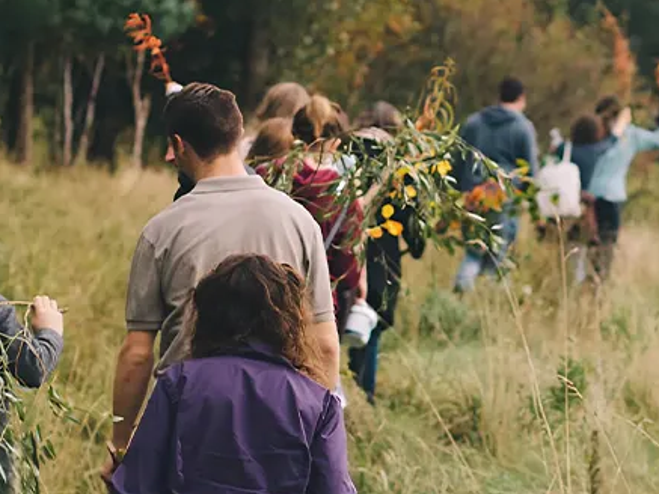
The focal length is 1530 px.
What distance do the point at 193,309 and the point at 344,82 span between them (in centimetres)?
2192

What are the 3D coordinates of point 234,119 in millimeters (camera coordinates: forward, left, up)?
(3997, 244, 329)

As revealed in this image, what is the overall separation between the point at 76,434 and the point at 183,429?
3.24 metres

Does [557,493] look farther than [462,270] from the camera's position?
No

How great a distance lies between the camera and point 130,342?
13.2 ft

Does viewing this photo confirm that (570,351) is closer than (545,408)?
No

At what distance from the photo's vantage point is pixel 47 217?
35.7ft

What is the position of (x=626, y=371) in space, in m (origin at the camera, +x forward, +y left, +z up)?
(7.47, -1.46, -0.61)

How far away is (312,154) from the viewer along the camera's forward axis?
5256 mm

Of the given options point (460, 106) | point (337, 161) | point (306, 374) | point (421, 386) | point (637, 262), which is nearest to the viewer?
point (306, 374)

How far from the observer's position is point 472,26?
26.9m

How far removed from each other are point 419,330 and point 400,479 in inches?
129

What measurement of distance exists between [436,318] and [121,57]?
14.1 m

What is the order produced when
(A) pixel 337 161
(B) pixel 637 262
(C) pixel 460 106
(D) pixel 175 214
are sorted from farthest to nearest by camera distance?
1. (C) pixel 460 106
2. (B) pixel 637 262
3. (A) pixel 337 161
4. (D) pixel 175 214

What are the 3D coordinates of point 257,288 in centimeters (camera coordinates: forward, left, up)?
(322, 15, -9)

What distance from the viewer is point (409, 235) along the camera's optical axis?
583 cm

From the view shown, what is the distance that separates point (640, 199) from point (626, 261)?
6134 mm

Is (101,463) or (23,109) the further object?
(23,109)

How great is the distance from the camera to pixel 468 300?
385 inches

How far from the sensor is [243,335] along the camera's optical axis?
323cm

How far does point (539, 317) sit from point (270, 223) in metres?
5.39

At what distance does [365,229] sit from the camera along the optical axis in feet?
15.7

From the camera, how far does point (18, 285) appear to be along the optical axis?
27.4 feet
